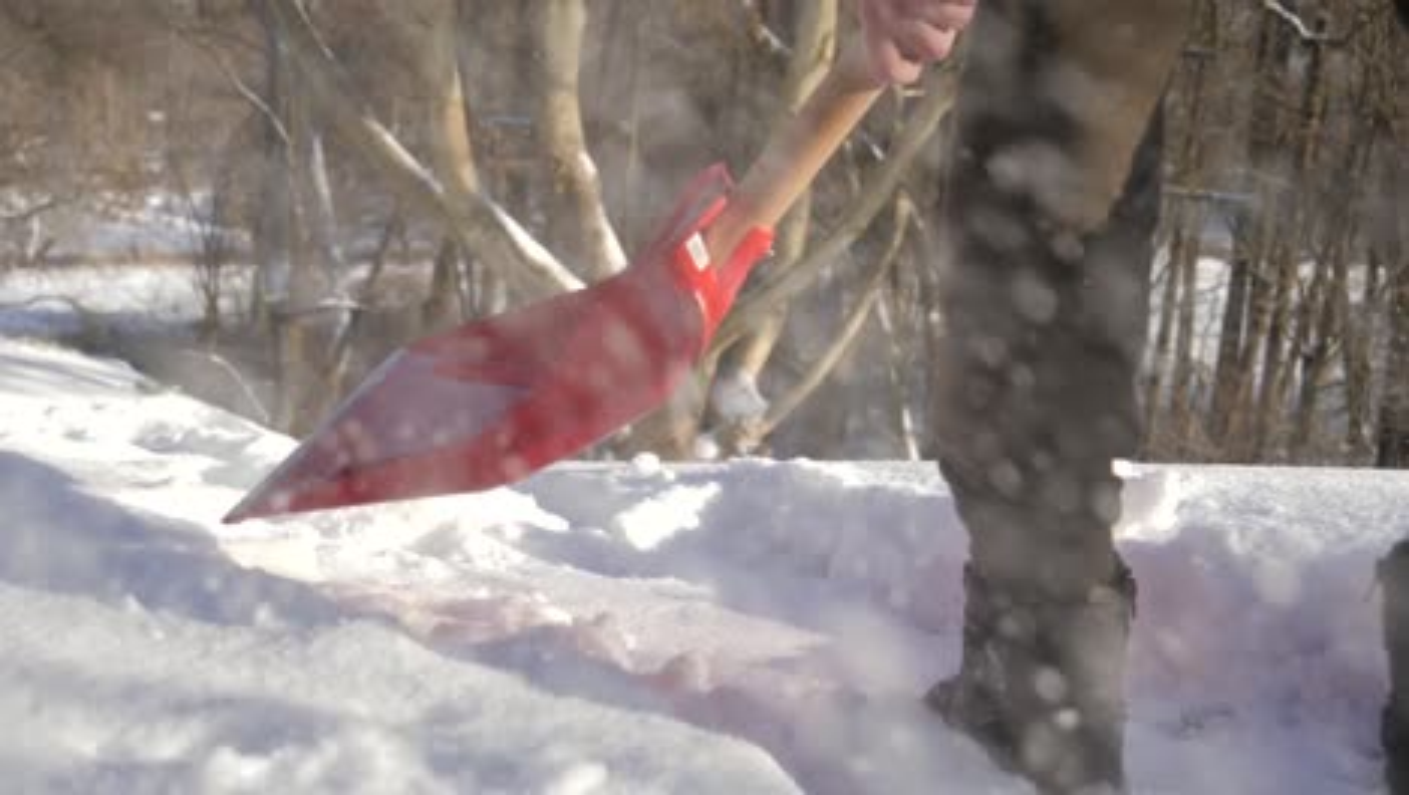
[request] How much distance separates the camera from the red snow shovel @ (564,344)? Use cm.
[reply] The red snow shovel @ (564,344) lies at roughly 200.4 cm from the camera.
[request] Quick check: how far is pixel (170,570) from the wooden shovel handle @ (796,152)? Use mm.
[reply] The distance separating pixel (170,570) and the wooden shovel handle @ (796,152) is roughly 626 mm.
